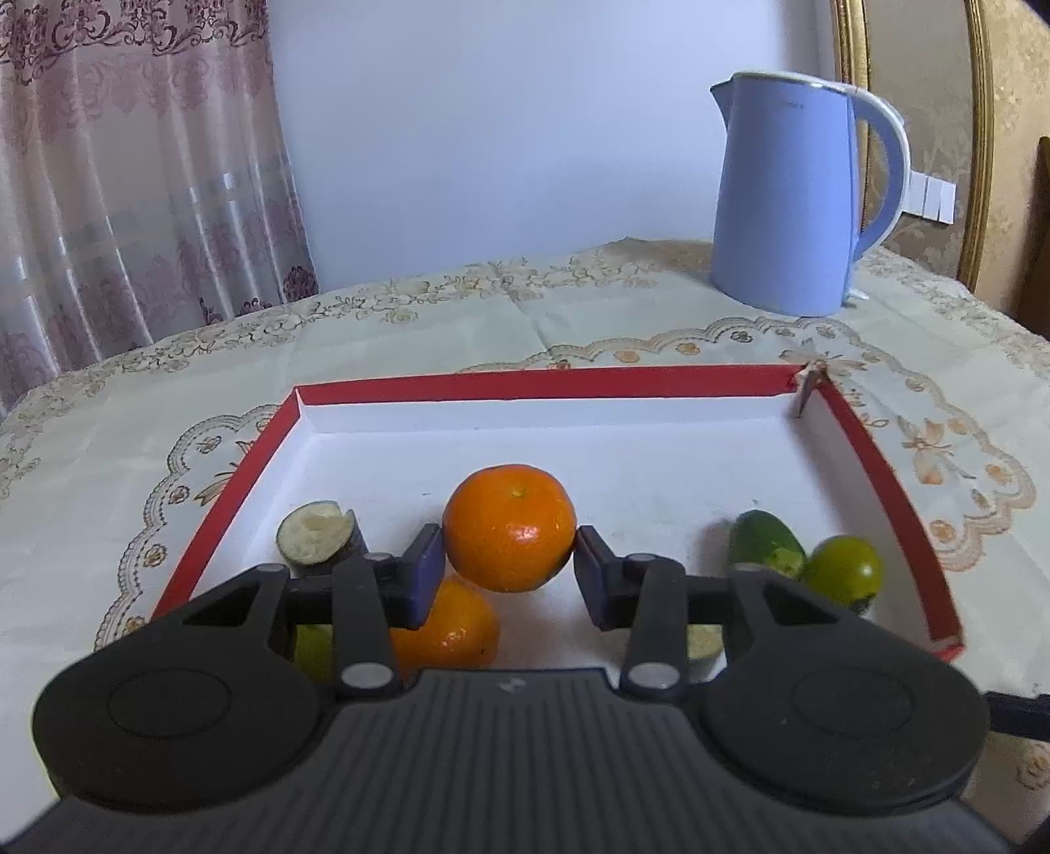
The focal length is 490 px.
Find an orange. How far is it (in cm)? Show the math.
Location: (508, 523)
Edges: (443, 528), (575, 528)
Span in the image = 575 - 443 = 132 px
Actual span: about 3.9 cm
Depth = focal length * actual span / span in the image = 490 * 3.9 / 132 = 14.5 cm
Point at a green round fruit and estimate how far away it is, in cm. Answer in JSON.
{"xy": [844, 567], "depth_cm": 15.0}
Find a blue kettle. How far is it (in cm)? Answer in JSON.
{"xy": [789, 238], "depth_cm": 37.3}
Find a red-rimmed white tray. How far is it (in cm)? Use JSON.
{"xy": [657, 454], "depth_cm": 25.4}
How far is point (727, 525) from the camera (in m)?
0.211
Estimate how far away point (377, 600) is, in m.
0.081
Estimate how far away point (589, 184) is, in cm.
94.0
